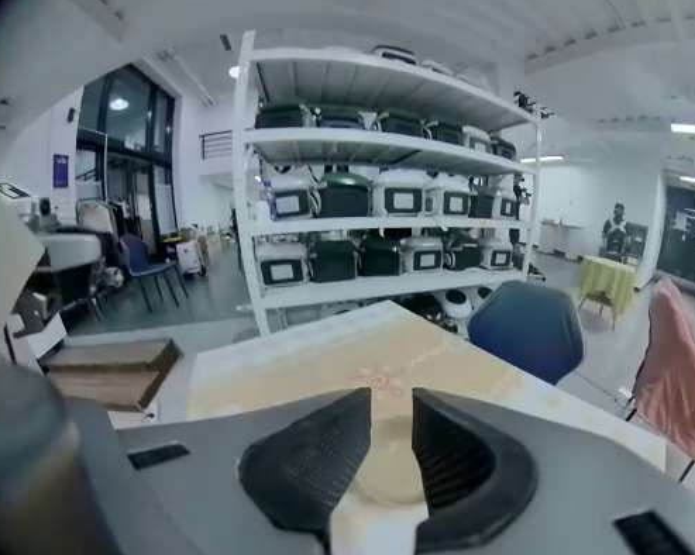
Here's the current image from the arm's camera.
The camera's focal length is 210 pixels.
Prompt: Where in the image do you see a blue chair, and how far from the camera (in m)? It may not be in the frame, in which case answer 'NOT_FOUND'.
Response: (525, 328), 0.60 m

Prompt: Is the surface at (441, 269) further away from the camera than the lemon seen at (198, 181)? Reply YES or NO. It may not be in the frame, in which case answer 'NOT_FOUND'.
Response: NOT_FOUND

